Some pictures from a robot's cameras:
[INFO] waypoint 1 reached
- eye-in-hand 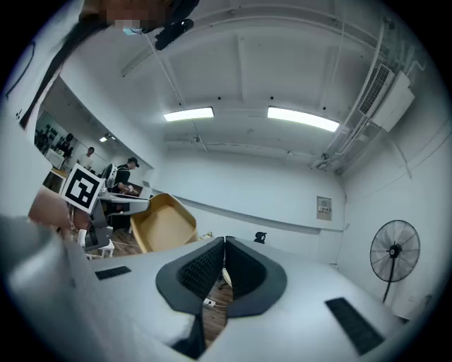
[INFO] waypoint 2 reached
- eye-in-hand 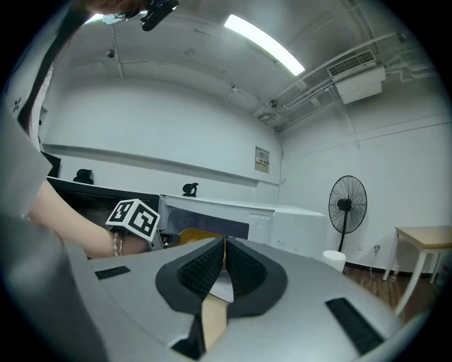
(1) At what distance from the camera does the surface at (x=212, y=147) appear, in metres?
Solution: 1.83 m
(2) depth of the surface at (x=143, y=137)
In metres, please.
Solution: 1.32 m
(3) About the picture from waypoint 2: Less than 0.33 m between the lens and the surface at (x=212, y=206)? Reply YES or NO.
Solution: YES
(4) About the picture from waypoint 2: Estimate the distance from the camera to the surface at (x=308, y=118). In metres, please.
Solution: 1.93 m
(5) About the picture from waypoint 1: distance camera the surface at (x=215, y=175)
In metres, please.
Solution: 2.84 m
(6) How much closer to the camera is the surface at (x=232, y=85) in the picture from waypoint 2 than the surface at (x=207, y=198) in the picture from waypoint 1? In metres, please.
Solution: 1.09 m
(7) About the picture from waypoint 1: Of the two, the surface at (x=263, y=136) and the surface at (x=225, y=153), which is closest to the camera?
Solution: the surface at (x=263, y=136)
